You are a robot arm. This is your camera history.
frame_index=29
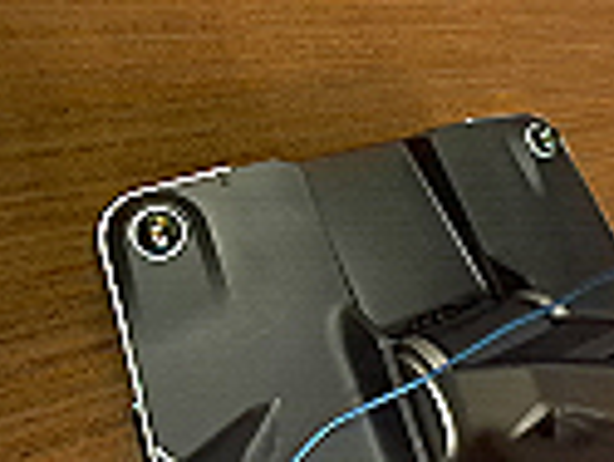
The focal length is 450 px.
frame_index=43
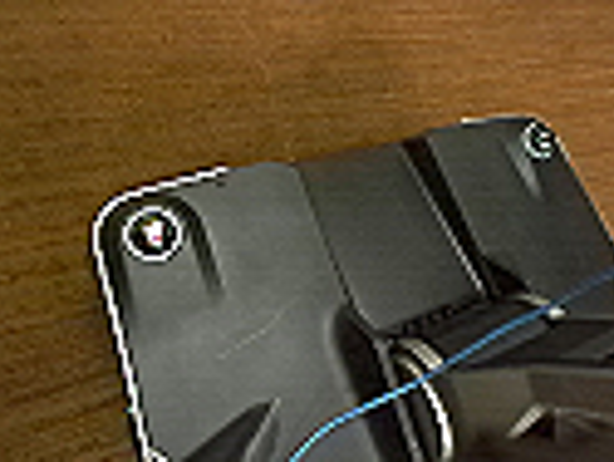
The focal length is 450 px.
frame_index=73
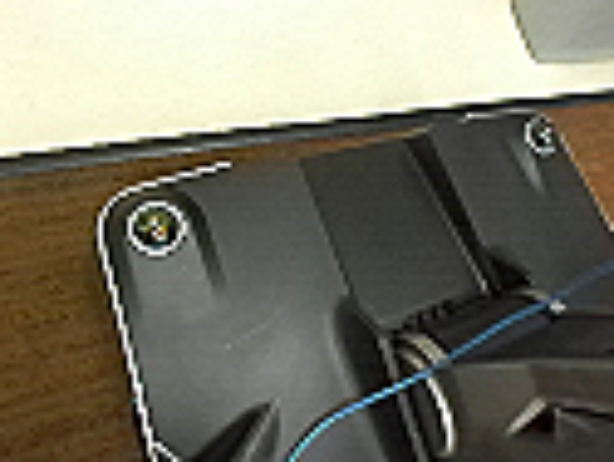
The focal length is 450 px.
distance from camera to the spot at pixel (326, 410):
43.6 cm
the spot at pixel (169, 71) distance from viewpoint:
81.6 cm
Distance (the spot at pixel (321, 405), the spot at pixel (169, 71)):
64.6 cm
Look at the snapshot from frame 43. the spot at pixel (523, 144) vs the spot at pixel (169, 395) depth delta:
20.1 cm
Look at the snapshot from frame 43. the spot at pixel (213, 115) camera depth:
77.6 cm
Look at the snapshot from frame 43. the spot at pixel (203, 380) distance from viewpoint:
43.3 cm
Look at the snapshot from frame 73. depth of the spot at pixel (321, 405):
43.6 cm
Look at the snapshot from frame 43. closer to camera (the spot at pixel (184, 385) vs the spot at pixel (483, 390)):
the spot at pixel (483, 390)
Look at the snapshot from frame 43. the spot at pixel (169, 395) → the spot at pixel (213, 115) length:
49.7 cm
